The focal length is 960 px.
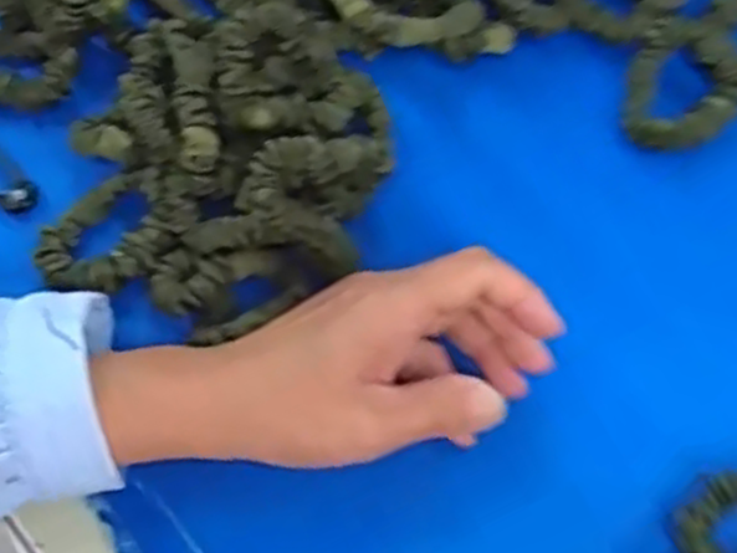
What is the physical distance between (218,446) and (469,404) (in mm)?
99

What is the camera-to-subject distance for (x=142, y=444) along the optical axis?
36.7 cm

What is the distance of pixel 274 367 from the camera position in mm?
364

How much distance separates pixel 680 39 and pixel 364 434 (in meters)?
0.247

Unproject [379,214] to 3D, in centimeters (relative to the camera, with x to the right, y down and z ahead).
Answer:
(0.6, -3.2, 48.7)

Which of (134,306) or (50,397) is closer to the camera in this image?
(50,397)

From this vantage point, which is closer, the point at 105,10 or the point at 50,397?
the point at 50,397

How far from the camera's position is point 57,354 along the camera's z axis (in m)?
0.360

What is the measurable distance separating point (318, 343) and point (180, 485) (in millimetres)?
99

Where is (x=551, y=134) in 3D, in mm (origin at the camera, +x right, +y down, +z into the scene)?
(93, -72, 491)

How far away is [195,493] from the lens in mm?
410

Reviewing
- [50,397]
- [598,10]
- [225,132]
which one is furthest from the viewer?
[598,10]

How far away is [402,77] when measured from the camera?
0.475m

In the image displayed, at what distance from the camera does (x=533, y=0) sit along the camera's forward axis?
0.456 metres

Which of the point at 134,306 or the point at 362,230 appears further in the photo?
the point at 362,230

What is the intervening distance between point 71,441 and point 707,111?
1.067ft

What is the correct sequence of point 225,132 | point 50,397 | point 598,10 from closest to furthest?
point 50,397 → point 225,132 → point 598,10

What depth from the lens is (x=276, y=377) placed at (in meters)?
0.364

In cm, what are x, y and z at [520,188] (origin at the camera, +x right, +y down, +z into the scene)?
(7.8, -4.5, 49.5)

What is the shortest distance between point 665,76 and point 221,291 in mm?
234

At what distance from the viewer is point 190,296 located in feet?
1.343

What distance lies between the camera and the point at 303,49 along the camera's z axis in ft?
1.402

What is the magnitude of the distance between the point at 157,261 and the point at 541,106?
20.8cm
